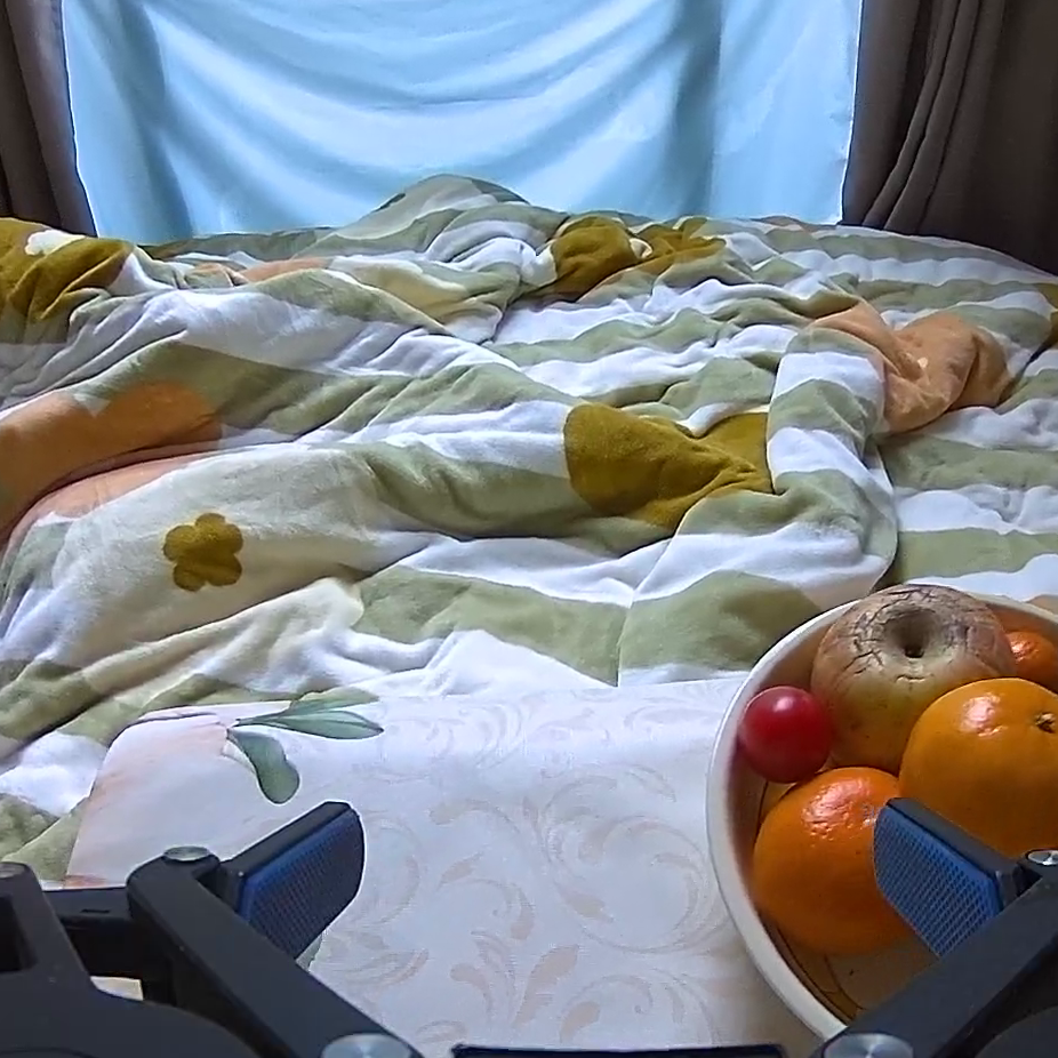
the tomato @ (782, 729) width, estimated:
30 millimeters
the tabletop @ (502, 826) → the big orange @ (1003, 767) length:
166 millimeters
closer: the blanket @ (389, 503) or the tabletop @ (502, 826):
the tabletop
